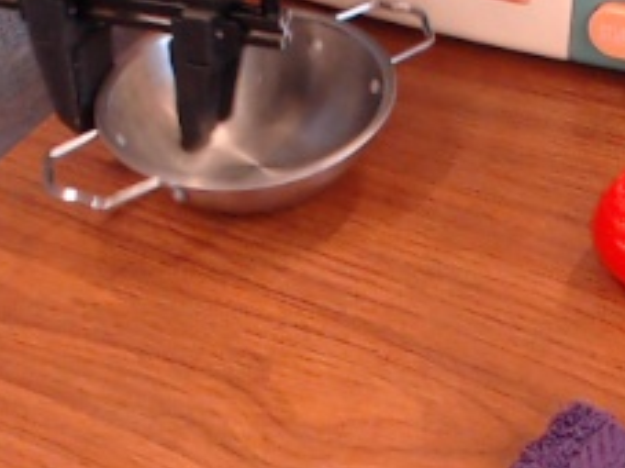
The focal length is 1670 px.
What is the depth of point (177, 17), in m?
0.524
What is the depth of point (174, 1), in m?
0.532
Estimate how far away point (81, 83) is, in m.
0.557
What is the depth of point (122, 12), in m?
0.539
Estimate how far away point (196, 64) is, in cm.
53.3
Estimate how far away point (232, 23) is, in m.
0.532
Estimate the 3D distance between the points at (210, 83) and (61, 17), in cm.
5.2
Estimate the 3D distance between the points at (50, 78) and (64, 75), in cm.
0.5
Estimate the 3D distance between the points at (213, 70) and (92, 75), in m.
0.056
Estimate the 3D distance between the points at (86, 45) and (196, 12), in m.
0.055
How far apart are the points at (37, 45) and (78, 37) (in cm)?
1.6
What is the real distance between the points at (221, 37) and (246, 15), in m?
0.011
